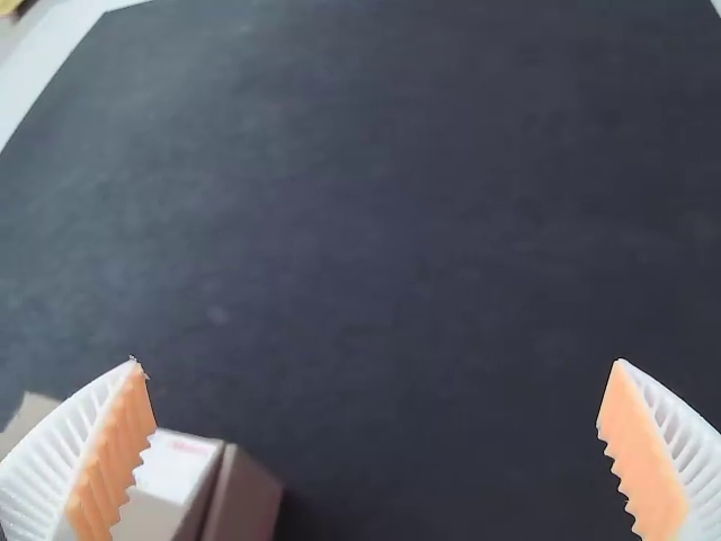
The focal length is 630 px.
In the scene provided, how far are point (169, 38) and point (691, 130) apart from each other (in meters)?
0.704

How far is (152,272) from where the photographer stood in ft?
1.740

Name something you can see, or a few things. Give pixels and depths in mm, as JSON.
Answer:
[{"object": "box", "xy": [186, 496], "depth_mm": 303}]

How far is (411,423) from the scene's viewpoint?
40.9 cm

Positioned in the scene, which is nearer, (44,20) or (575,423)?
(575,423)

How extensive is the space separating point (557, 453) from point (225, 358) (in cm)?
25.4

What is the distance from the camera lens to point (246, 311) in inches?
19.18

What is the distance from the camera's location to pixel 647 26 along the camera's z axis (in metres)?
0.632

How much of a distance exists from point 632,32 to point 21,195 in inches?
30.63

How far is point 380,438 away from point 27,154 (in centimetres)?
62.7

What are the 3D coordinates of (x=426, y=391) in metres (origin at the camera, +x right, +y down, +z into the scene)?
(0.039, 0.074, 0.420)

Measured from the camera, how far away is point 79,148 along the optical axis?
679mm

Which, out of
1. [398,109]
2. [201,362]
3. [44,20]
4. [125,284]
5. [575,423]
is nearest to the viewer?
[575,423]

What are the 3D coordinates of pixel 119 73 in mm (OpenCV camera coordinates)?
(-354, -300, 771)

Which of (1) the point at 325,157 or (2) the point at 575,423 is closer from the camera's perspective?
(2) the point at 575,423

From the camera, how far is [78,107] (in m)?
0.743

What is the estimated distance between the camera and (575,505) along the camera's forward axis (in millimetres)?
352

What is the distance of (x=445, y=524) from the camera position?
36.3 centimetres
